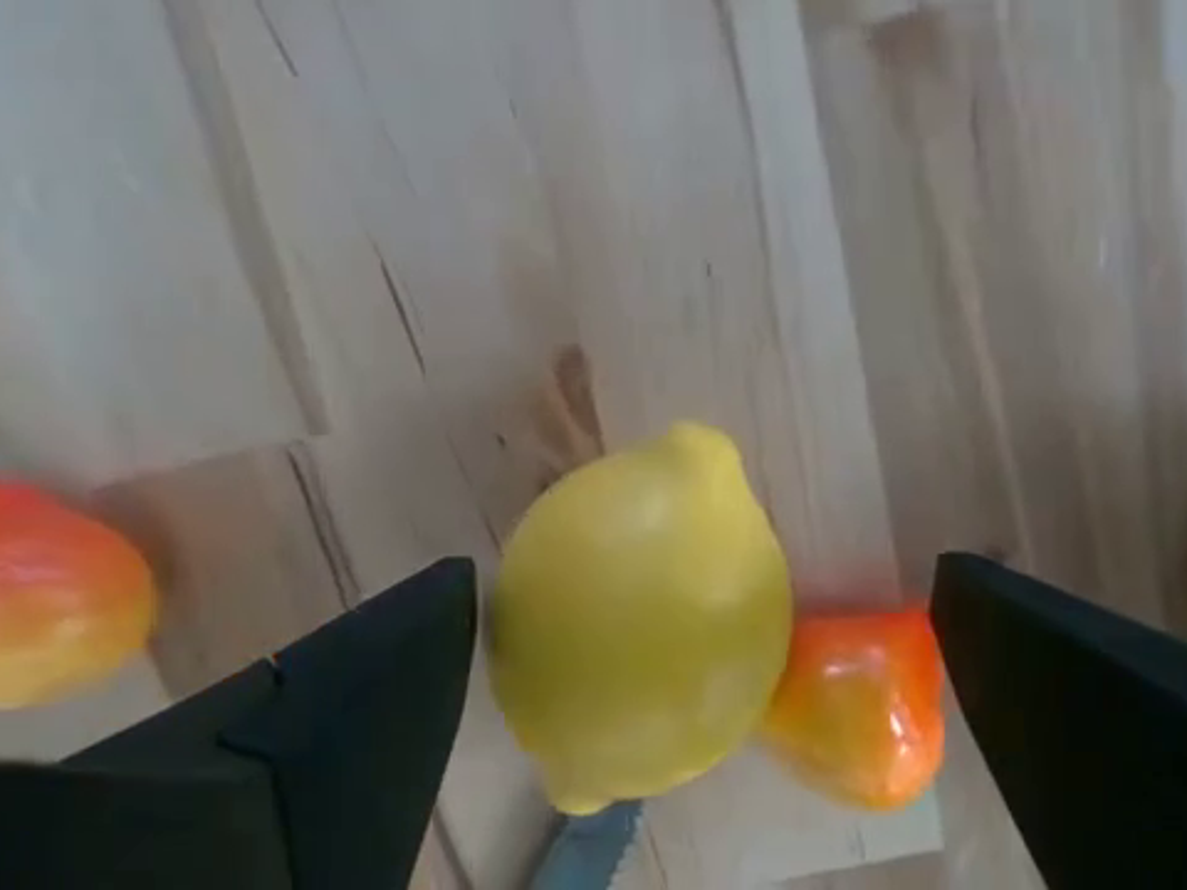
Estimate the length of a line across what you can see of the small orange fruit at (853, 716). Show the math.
Physical span ≈ 2.9 cm
Opposite edges: (853, 609), (853, 804)
Span in pixels = 804 − 609 = 195 px
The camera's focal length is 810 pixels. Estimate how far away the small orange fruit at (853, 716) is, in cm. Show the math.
Depth = focal length × physical span ÷ span in pixels = 810 × 2.9 ÷ 195 = 12.0 cm
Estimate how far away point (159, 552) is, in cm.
14.0
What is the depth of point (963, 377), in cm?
13.4
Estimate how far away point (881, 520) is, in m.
0.14
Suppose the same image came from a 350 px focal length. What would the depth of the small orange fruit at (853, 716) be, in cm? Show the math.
Depth = focal length × physical span ÷ span in pixels = 350 × 2.9 ÷ 195 = 5.2 cm
